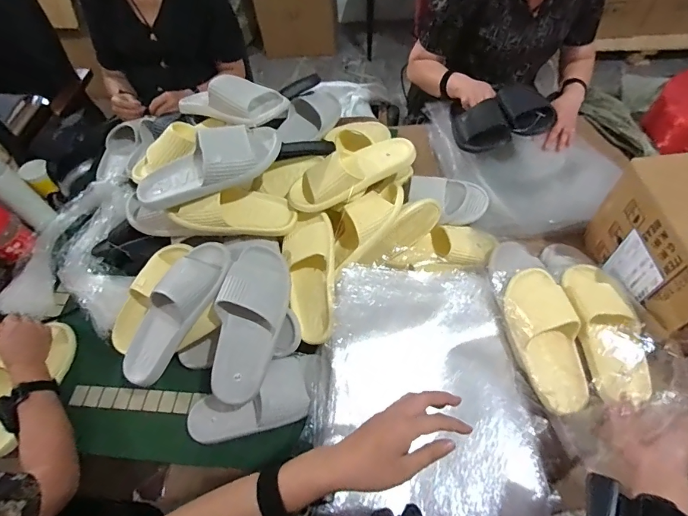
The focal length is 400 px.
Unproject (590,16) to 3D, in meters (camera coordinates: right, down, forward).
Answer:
(0.620, -0.606, 0.999)

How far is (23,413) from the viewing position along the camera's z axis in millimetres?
688

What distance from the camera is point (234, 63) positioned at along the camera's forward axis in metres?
1.26

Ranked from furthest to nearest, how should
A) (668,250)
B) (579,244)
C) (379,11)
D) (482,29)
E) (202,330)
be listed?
1. (379,11)
2. (482,29)
3. (579,244)
4. (202,330)
5. (668,250)

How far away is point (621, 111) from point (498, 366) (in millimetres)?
791

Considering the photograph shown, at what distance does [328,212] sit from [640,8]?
198.0cm

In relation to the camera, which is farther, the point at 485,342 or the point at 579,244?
the point at 579,244

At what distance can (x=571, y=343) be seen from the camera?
684 millimetres

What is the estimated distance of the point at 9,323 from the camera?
763 mm

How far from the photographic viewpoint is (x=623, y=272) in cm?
72.3

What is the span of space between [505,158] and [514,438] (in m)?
0.65

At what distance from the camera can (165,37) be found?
1209 mm

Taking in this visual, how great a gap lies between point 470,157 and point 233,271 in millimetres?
642

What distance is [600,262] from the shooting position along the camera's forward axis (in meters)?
0.78

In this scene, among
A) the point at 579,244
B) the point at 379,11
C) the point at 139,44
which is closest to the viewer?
the point at 579,244

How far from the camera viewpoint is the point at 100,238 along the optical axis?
0.91 meters

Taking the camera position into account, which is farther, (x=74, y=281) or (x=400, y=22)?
(x=400, y=22)

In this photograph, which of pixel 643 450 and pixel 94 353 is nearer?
pixel 643 450

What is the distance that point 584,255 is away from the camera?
31.49 inches

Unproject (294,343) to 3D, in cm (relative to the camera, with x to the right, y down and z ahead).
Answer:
(-8.8, 15.2, 71.2)

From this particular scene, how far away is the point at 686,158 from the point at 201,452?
95.5cm

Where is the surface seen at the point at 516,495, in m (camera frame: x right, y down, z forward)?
(0.255, 0.352, 0.588)

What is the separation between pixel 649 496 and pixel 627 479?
3.1cm
